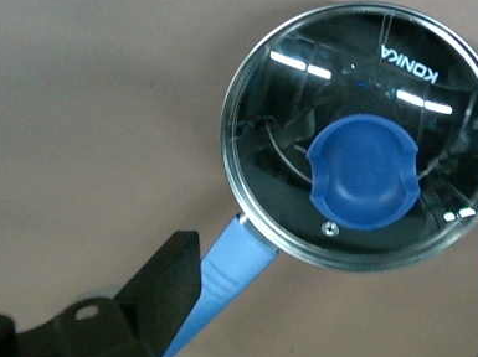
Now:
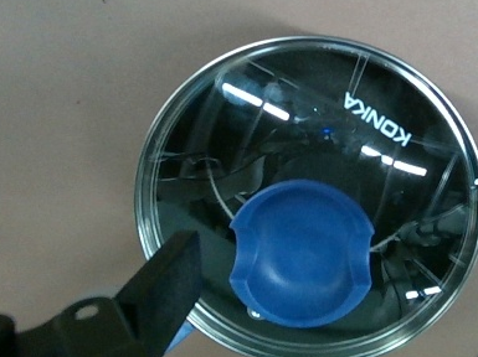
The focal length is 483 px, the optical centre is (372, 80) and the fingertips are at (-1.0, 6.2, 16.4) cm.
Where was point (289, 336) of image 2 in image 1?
[356, 249]
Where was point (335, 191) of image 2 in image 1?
[385, 120]
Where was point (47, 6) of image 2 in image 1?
[115, 6]
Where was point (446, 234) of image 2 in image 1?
[475, 153]
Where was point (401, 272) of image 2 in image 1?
[435, 199]
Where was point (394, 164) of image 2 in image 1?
[426, 100]
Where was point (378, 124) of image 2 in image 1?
[410, 67]
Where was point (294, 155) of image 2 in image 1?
[341, 104]
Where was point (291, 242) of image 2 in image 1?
[353, 164]
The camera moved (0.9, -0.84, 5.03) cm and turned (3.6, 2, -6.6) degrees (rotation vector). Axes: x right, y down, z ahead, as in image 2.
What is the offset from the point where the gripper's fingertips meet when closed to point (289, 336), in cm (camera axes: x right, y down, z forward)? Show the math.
Match in image 1: (356, 249)
Lens distortion: small
With the camera's turn undone = (356, 249) rotated by (-3.6, -2, 6.6) degrees = (317, 280)
Shift in y = 280 - 336 = -56 px
Pixels from centre = 280 - 80 = 200 px
Depth = (focal length · move down - pixels from centre · move ahead) / shift = (483 · (-0.84) - 200 · 5.03) / (-56) = (-405.72 - 1006) / (-56) = -1411.72 / (-56) = 25.2 cm
Right of the camera = (x - centre x) · depth / focal length = (289 - 372) · 25.2 / 483 = -4.3 cm
Down from the camera = (y - centre y) · depth / focal length = (336 - 80) · 25.2 / 483 = 13.4 cm
From the fingertips = (right, down, depth) - fingertips = (-4.3, 13.4, 25.2) - (-1.0, 6.2, 16.4) = (-3.3, 7.2, 8.8) cm
Between the fingers? no
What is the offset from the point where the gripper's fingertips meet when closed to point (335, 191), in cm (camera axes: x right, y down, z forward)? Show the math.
Match in image 1: (385, 120)
Lens distortion: small
With the camera's turn undone = (385, 120) rotated by (-3.6, -2, 6.6) degrees = (362, 151)
Shift in y = 151 - 191 = -40 px
Pixels from centre = 151 - 80 = 71 px
Depth = (focal length · move down - pixels from centre · move ahead) / shift = (483 · (-0.84) - 71 · 5.03) / (-40) = (-405.72 - 357.13) / (-40) = -762.85 / (-40) = 19.1 cm
Right of the camera = (x - centre x) · depth / focal length = (335 - 372) · 19.1 / 483 = -1.5 cm
Down from the camera = (y - centre y) · depth / focal length = (191 - 80) · 19.1 / 483 = 4.4 cm
From the fingertips = (right, down, depth) - fingertips = (-1.5, 4.4, 19.1) - (-1.0, 6.2, 16.4) = (-0.5, -1.8, 2.7) cm
Between the fingers? no
